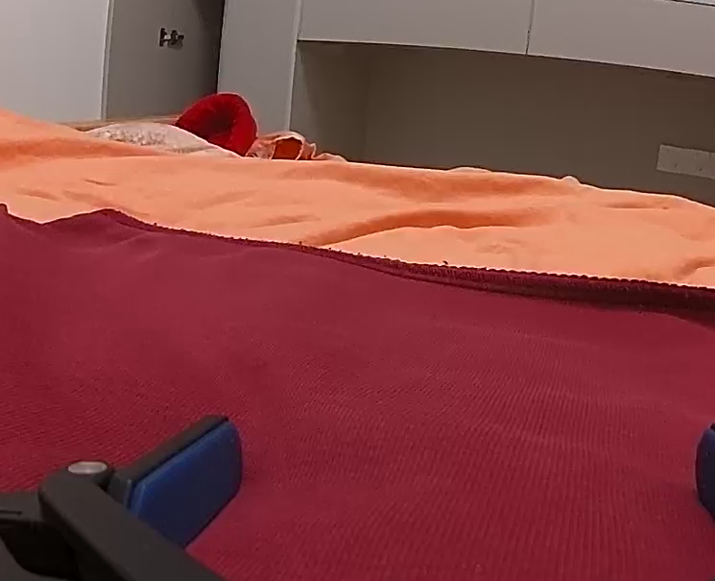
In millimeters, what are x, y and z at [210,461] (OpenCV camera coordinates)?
(-28, 32, 128)

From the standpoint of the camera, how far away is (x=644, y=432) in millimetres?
176

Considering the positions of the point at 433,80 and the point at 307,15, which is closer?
the point at 307,15

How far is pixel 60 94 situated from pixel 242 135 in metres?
0.903

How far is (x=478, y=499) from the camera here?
0.471 ft

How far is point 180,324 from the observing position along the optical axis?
0.240 m

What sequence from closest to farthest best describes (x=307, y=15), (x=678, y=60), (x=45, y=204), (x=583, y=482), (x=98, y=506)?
(x=98, y=506)
(x=583, y=482)
(x=45, y=204)
(x=678, y=60)
(x=307, y=15)

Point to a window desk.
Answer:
(538, 13)

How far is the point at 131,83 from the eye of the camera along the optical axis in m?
2.186

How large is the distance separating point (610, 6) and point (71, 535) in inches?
74.03

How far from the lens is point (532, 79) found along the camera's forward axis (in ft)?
7.474

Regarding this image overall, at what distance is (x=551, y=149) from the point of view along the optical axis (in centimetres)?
231.0

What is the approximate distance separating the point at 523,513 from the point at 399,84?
2470 millimetres

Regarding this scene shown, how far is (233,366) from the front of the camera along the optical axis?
0.208 metres

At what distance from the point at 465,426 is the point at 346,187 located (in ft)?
1.600

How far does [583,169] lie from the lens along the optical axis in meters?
2.279

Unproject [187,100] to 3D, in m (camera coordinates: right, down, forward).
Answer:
(-0.622, -0.666, 2.428)

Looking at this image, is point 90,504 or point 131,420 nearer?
point 90,504
